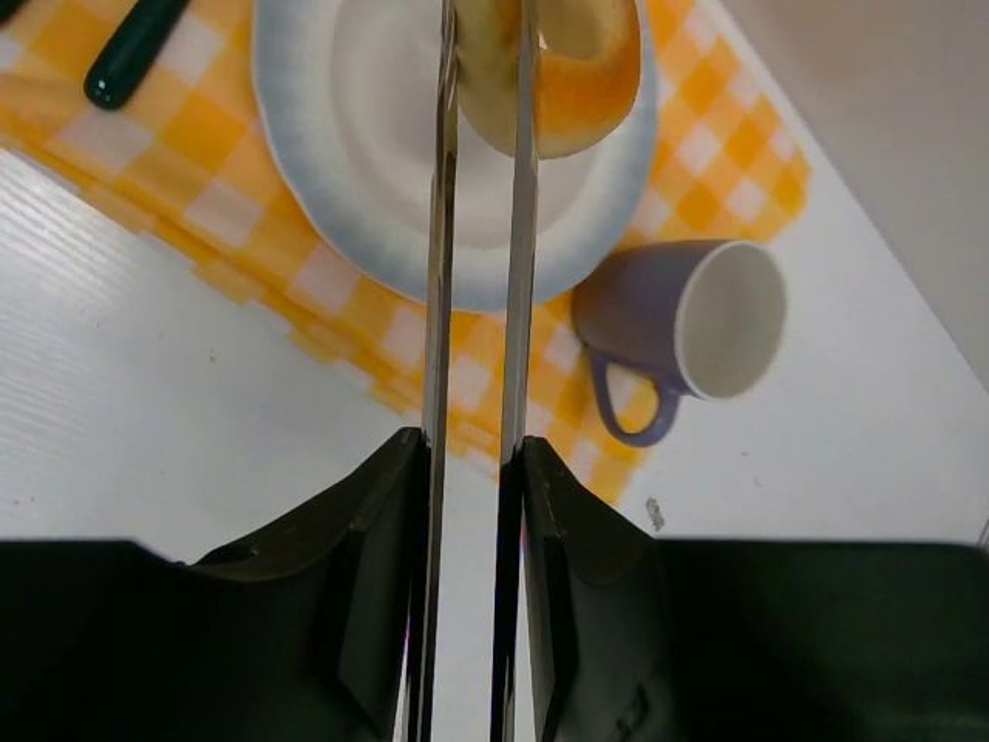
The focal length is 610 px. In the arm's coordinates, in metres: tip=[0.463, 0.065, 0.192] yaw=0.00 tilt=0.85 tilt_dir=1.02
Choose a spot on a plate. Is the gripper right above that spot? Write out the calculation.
Plate: pixel (340, 170)
Spot straight below the gripper: (303, 351)
Offset right in the image ≈ 0.011 m
Offset up in the image ≈ 0.081 m
Image right, in the arm's axes = (cos(yaw), sin(yaw)) = (cos(0.00), sin(0.00)) = (1.000, 0.000)
Image up, in the arm's axes = (-sin(yaw), cos(yaw)) = (0.000, 1.000)
Move = offset right × image right + offset up × image up = 0.011 × (1.000, 0.000) + 0.081 × (0.000, 1.000) = (0.011, 0.081) m
New position = tip + move = (0.463, 0.065) + (0.011, 0.081) = (0.474, 0.146) m
Length of the move = √(0.011² + 0.081²) = 0.082 m
Lined up (within 0.02 m)? 0.082 ≥ 0.02, so no
